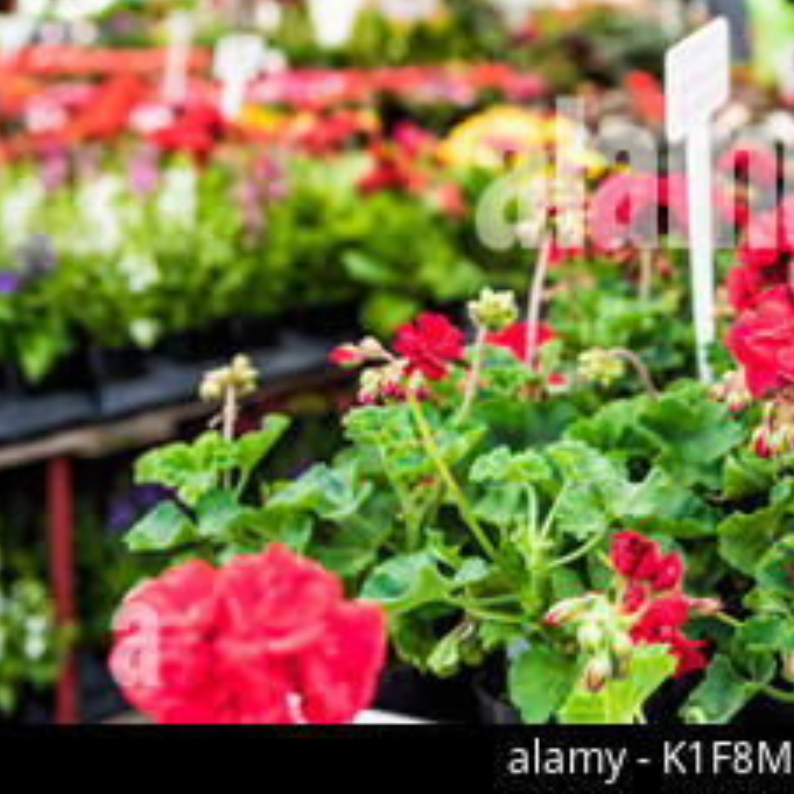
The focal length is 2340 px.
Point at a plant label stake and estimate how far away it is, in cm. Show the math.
Pixel: (694, 127)
Edge pixels: (697, 33), (701, 379)
Span in pixels = sqrt((701 - 697)^2 + (379 - 33)^2) = 346 px
Real span ≈ 16.7 cm
Distance = focal length * real span / span in pixels = 2340 * 16.7 / 346 = 112.9 cm
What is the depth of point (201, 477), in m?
1.05
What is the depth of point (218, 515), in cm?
105.3
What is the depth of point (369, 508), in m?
1.09
